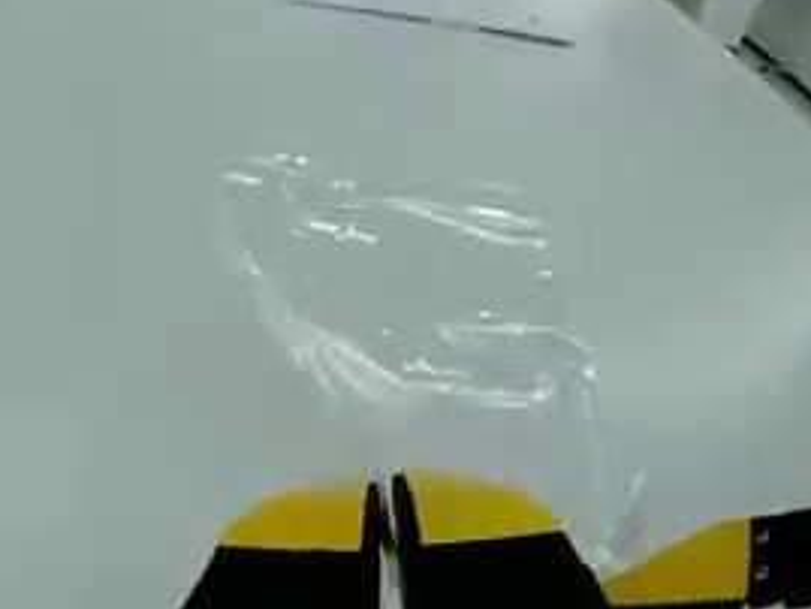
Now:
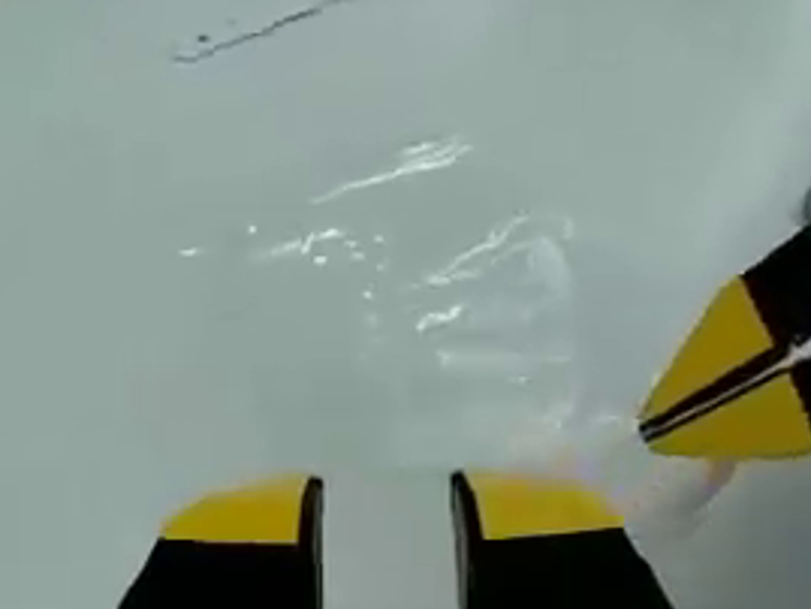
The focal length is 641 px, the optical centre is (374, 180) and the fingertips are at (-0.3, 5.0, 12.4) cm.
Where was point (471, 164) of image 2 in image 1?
[531, 253]
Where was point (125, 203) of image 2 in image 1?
[169, 100]
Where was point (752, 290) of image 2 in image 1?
[754, 537]
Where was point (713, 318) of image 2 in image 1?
[702, 540]
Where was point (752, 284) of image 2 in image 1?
[756, 531]
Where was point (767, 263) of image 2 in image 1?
[778, 520]
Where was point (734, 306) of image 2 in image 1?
[728, 541]
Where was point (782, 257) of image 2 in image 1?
[793, 521]
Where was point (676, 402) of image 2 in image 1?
[636, 603]
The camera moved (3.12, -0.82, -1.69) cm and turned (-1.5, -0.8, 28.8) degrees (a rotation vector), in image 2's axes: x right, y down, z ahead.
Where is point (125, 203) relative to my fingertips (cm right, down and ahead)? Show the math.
Same point in image 1: (169, 100)
Lens distortion: too large to triangulate
Depth by eye ≈ 35.0 cm
Right of the camera ≈ -14.4 cm
Down from the camera ≈ 1.3 cm
From the fingertips = (right, down, depth) − fingertips = (-14.4, 1.3, 35.0) − (-0.3, 5.0, 12.4) = (-14.1, -3.7, 22.6) cm
Between the fingers? no
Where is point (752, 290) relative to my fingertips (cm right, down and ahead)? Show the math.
Same point in image 1: (754, 537)
Lens distortion: too large to triangulate
Depth by eye ≈ 13.3 cm
Right of the camera ≈ 9.1 cm
Down from the camera ≈ 2.6 cm
From the fingertips = (right, down, depth) − fingertips = (9.1, 2.6, 13.3) − (-0.3, 5.0, 12.4) = (9.4, -2.4, 0.9) cm
Between the fingers? no
